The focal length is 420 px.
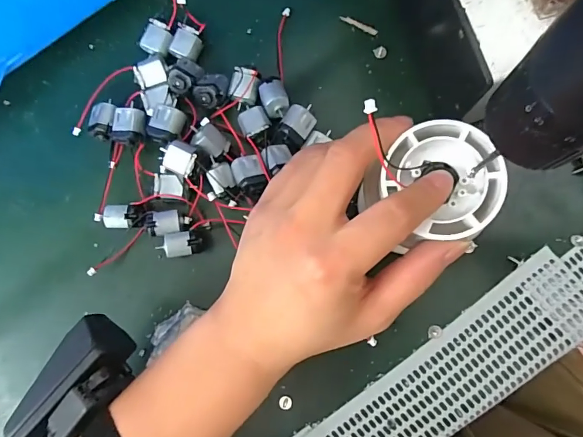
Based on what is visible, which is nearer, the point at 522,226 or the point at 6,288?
the point at 522,226

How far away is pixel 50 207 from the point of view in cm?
29.9

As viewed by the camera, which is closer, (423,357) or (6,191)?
(423,357)

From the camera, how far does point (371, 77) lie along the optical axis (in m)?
0.28

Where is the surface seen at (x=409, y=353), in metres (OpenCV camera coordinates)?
(0.074, 0.084, 0.260)

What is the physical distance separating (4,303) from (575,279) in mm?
382

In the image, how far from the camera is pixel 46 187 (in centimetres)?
30.0

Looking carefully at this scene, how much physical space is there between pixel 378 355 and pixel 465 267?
0.08 metres

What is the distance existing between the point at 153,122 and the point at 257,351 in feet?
0.51

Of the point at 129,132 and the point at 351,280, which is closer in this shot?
the point at 351,280

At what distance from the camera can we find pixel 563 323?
0.811ft

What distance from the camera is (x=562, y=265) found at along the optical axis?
253 millimetres

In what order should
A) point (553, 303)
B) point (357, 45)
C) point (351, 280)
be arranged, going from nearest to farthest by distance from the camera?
point (351, 280) → point (553, 303) → point (357, 45)

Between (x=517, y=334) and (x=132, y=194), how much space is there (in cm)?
26.0

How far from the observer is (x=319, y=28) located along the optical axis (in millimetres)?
288

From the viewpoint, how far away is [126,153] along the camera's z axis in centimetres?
28.8

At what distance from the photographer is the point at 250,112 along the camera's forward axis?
0.27 meters

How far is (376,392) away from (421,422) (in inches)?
1.22

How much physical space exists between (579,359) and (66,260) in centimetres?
44.5

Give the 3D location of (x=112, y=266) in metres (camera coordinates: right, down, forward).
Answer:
(-0.126, 0.034, 0.295)

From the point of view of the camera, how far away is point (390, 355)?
26.2cm

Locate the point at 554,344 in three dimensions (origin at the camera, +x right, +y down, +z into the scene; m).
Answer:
(0.155, 0.074, 0.246)

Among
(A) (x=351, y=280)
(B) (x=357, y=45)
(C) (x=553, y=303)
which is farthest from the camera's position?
(B) (x=357, y=45)
